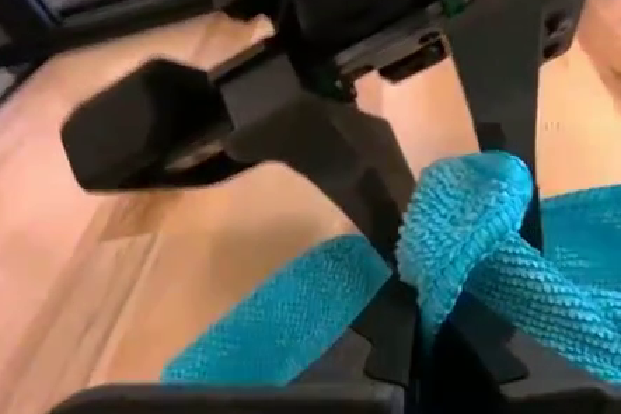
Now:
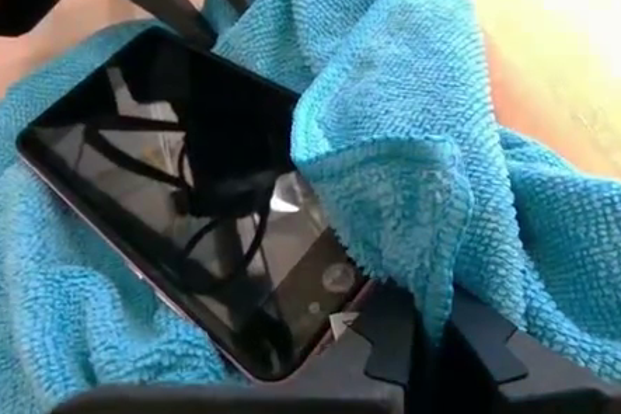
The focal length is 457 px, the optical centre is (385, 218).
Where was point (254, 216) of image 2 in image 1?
out of view
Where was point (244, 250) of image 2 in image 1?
out of view
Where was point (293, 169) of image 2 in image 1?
out of view
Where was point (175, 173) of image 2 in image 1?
out of view
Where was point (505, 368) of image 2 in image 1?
on the gripper
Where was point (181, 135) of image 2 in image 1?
out of view
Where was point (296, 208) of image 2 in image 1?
out of view
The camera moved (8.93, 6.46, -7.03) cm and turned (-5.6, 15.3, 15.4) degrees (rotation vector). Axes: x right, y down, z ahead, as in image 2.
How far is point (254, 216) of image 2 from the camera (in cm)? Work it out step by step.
Match in image 1: out of view, so can't triangulate
Depth: about 12.9 cm
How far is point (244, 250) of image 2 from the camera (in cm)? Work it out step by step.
Match in image 1: out of view, so can't triangulate
Depth: about 12.5 cm
